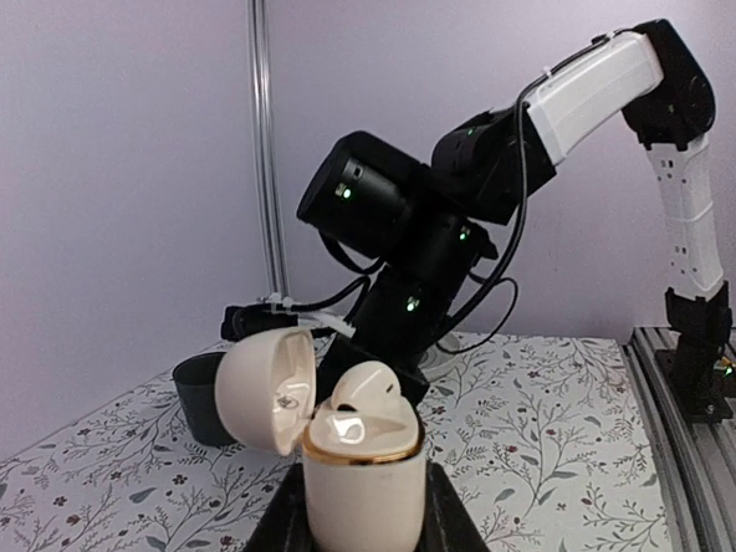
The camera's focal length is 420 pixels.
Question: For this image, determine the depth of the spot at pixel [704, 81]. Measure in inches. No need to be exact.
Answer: Approximately 11 in.

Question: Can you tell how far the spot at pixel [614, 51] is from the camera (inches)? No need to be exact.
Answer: Depth: 11 in.

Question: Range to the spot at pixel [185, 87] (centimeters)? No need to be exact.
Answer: Maybe 65 cm.

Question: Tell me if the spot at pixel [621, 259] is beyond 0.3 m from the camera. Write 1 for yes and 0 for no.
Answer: 1

